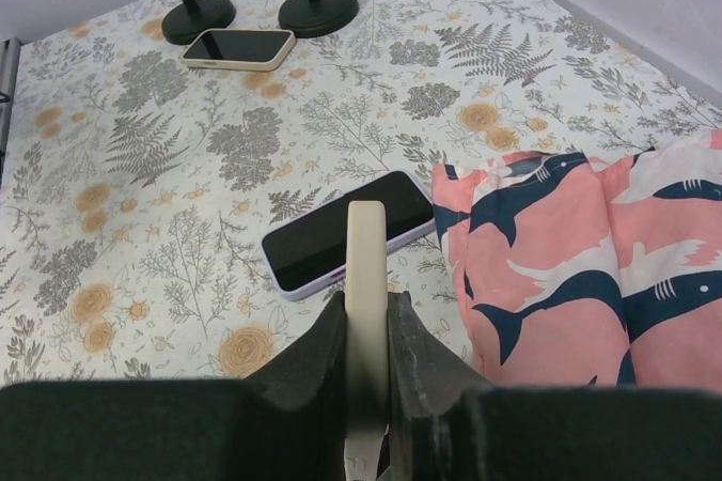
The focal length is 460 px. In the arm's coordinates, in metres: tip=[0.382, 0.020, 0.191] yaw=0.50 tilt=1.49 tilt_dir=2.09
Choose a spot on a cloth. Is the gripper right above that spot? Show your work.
Cloth: at (629, 282)
Spot straight below the gripper: (369, 304)
Gap right in the image ≈ 0.135 m
Gap up in the image ≈ 0.074 m
Image right, in the arm's axes = (cos(yaw), sin(yaw)) = (cos(0.50), sin(0.50)) = (0.878, 0.479)
Image up, in the arm's axes = (-sin(yaw), cos(yaw)) = (-0.479, 0.878)
Move = gap right * image right + gap up * image up = 0.135 * (0.878, 0.479) + 0.074 * (-0.479, 0.878) = (0.083, 0.130) m
New position = tip + move = (0.382, 0.020) + (0.083, 0.130) = (0.465, 0.150) m
Length of the move = sqrt(0.083^2 + 0.130^2) = 0.154 m
Lined up (within 0.02 m)? 0.154 >= 0.02, so no
